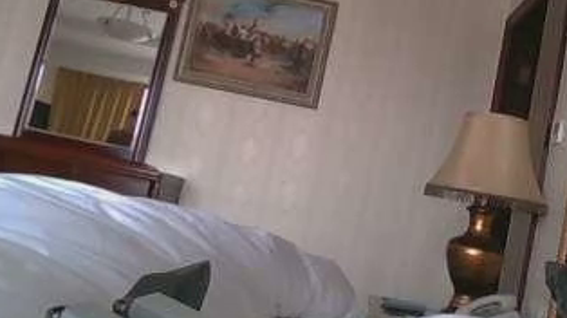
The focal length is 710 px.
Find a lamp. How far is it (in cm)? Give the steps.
Pixel: (488, 172)
Edge pixels: (467, 113), (500, 272)
Size in pixels = √((500 - 467)² + (272 - 113)²) = 162 px
True size ≈ 56.3 cm
Depth = focal length × true size / size in pixels = 710 × 56.3 / 162 = 246.7 cm
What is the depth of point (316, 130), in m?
3.778
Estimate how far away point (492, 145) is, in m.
2.438
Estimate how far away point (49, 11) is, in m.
3.782
